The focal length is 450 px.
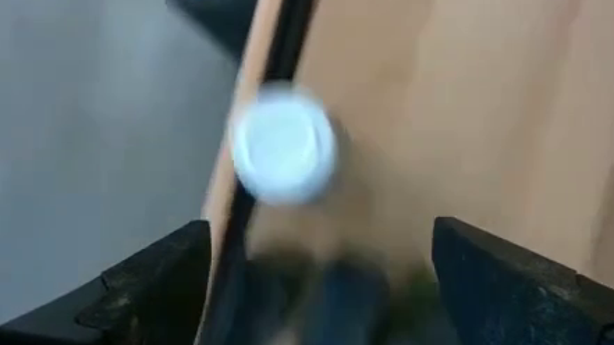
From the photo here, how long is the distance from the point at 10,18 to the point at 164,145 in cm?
69.2

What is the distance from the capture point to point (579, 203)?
0.875 feet

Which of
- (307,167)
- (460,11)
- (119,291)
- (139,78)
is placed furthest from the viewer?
(139,78)

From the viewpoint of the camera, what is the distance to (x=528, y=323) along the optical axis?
0.244 feet

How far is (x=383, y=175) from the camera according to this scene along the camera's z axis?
0.936 feet

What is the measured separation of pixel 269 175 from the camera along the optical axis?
7.33 inches

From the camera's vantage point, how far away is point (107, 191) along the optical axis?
4.163ft

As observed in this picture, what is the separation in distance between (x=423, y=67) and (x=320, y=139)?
0.130m

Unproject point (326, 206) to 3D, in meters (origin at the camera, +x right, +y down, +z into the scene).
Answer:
(0.012, 0.022, 0.290)

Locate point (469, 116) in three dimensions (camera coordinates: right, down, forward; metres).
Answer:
(0.098, -0.034, 0.278)

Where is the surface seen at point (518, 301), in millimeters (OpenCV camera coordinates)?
(35, 21, 76)

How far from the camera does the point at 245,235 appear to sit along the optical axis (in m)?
0.298

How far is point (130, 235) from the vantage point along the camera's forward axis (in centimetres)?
125.0

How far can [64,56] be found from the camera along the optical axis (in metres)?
1.315

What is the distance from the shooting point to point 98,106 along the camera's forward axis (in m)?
1.287

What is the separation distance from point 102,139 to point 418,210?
1.207m

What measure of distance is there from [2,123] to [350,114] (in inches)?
56.95

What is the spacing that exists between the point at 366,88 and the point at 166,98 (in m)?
1.070

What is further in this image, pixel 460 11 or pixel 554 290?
pixel 460 11

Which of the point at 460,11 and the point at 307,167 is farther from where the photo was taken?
the point at 460,11

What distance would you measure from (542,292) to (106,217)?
4.423 ft

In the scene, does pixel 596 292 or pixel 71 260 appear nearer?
pixel 596 292

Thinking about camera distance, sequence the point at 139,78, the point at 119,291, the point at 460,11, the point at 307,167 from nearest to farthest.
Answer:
1. the point at 119,291
2. the point at 307,167
3. the point at 460,11
4. the point at 139,78
